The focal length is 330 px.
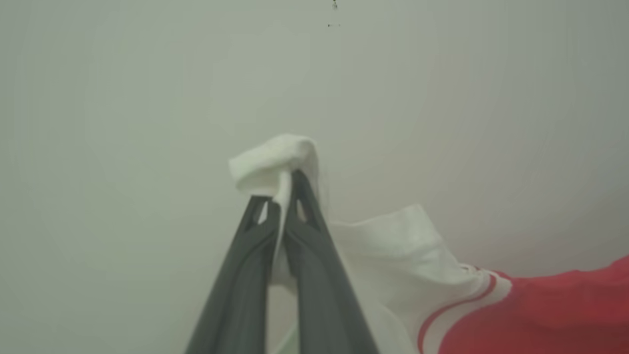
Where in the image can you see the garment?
(573, 327)

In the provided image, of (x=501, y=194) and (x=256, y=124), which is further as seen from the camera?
(x=501, y=194)

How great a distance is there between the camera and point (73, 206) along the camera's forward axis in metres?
0.264

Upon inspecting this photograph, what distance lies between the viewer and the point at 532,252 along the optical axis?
1.104 ft

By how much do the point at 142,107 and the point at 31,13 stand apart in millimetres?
148

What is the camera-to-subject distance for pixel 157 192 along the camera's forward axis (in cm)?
27.2

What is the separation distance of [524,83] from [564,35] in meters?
0.065

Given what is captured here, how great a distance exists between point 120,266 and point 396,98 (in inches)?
11.23

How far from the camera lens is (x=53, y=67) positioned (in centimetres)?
26.7

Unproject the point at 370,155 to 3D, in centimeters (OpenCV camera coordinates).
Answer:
(5.0, -2.0, 29.6)

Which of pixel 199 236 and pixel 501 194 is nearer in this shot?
pixel 199 236

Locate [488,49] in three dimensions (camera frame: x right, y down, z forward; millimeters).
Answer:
(162, -119, 302)

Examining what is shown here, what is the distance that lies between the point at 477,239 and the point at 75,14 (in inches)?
17.12

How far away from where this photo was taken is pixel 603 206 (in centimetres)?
34.1

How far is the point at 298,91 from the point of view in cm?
28.3

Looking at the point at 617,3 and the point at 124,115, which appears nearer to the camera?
the point at 124,115

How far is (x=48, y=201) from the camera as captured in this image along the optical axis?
0.260 meters

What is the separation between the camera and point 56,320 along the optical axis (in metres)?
0.279
